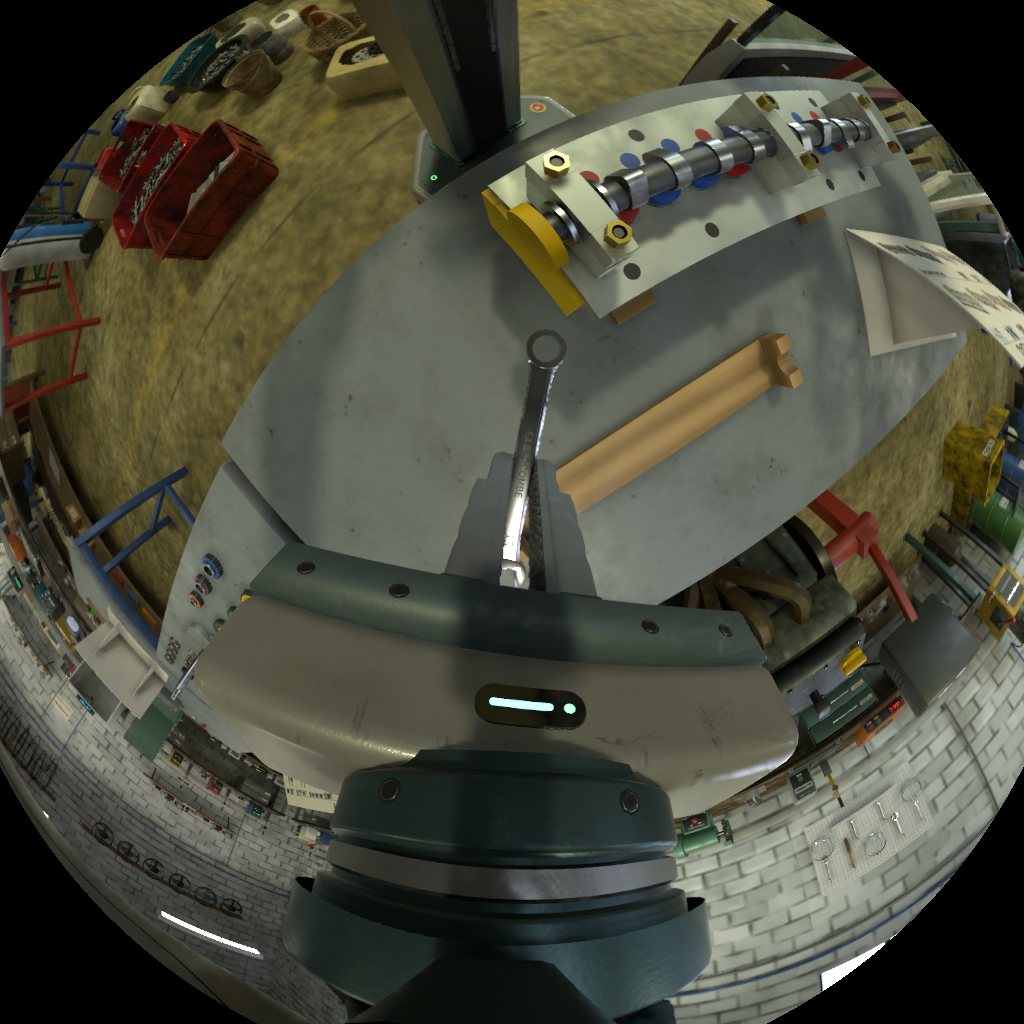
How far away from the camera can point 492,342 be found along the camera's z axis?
321 millimetres

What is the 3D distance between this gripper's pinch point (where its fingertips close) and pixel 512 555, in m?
0.056

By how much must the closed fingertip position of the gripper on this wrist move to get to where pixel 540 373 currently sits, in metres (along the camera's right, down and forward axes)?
(0.010, -0.050, -0.035)

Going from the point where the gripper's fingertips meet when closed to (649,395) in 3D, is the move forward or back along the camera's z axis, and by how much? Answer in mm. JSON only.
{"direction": "forward", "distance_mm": 132}

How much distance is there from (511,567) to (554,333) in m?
0.150

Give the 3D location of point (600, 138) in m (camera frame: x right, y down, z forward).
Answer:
(0.065, -0.273, 0.138)

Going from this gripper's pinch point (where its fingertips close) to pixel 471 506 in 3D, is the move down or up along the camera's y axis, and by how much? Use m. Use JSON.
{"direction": "down", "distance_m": 0.021}

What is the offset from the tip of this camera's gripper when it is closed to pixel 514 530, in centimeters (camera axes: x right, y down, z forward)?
(-0.4, 3.4, 1.2)

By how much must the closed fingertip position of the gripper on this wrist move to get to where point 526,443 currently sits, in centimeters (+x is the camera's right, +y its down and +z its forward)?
(0.3, -1.6, -1.6)

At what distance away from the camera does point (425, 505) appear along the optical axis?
409 millimetres

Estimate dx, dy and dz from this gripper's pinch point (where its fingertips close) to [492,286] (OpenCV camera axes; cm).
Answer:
(-2.5, -20.3, 8.7)

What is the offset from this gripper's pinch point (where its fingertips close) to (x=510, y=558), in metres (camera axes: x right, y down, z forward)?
(-0.007, 0.054, 0.023)

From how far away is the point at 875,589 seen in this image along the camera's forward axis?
63.46 inches

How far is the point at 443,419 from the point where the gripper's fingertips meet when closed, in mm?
190

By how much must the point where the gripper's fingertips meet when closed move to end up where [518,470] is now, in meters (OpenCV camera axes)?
(-0.002, -0.001, -0.008)

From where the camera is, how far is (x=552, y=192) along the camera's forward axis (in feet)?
0.430

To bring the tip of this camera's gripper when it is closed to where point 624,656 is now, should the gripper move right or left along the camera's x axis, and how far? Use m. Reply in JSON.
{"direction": "right", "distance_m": 0.018}

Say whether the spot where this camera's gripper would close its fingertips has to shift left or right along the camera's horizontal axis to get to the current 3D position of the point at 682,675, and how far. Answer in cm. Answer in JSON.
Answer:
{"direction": "right", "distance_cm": 3.0}
